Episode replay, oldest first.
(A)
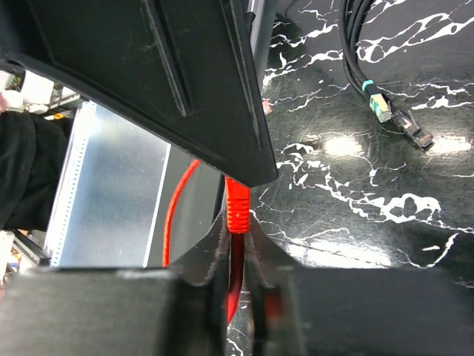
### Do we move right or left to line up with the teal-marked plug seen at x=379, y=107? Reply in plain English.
Right!

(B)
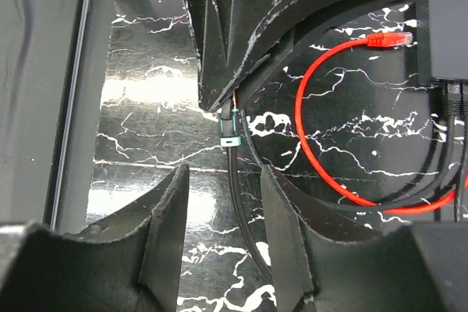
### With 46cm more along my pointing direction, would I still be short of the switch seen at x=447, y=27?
No.

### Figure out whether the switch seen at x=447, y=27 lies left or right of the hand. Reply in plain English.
Easy: right.

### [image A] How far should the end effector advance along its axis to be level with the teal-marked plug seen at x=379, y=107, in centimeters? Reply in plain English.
The teal-marked plug seen at x=379, y=107 is 11.8cm ahead.

